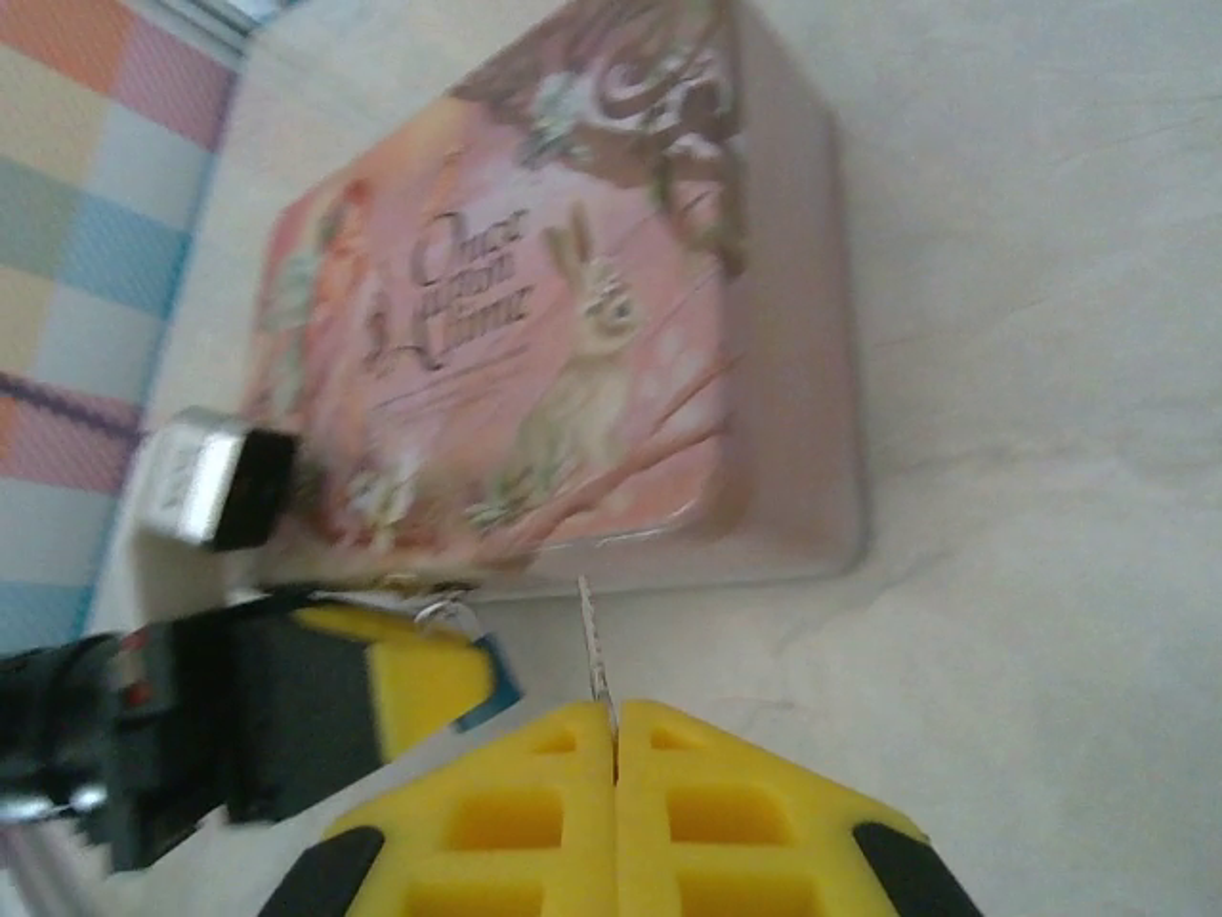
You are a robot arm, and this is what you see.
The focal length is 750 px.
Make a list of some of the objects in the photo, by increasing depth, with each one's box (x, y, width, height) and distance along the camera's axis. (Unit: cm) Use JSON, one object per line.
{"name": "pink tin box", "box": [246, 0, 617, 592], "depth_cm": 19.4}
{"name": "checkered cloth", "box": [0, 0, 233, 653], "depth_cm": 67.6}

